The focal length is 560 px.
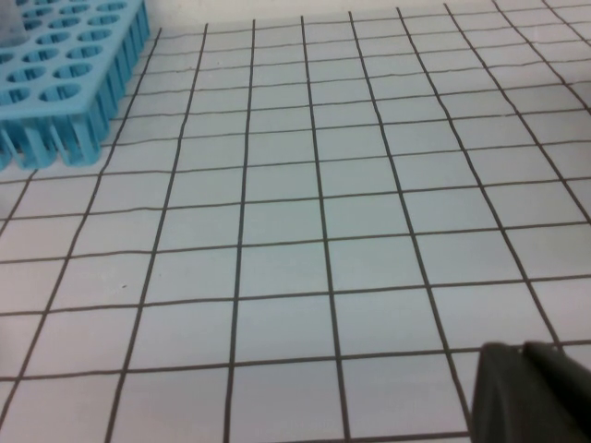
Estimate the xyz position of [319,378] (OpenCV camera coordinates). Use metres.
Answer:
(0.014, 0.068, 0.255)

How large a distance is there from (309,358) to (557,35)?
425 mm

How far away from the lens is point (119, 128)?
1.423 feet

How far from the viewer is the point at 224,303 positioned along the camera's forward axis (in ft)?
0.959

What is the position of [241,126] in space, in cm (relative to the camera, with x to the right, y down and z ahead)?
(-3.6, -7.8, 42.6)

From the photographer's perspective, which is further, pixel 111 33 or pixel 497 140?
pixel 111 33

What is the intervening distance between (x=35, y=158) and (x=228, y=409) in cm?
24.7

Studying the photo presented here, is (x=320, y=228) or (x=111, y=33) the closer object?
(x=320, y=228)

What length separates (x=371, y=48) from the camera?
52.0 cm

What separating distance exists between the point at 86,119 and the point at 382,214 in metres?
0.208

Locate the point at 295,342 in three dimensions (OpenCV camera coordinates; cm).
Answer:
(0.3, 5.5, 27.1)

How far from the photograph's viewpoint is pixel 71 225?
0.348m

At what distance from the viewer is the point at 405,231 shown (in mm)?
328

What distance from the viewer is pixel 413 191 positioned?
35.6 centimetres

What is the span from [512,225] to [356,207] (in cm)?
9.1

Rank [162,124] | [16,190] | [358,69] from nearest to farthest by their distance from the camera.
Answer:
[16,190] → [162,124] → [358,69]

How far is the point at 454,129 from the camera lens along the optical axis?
0.408 metres

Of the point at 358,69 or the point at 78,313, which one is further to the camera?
the point at 358,69

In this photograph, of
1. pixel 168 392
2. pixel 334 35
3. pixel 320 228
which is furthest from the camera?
pixel 334 35

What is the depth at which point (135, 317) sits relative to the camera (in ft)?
0.946

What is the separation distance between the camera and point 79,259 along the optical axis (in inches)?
12.74

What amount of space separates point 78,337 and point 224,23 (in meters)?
0.408

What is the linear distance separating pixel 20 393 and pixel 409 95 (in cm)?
34.4
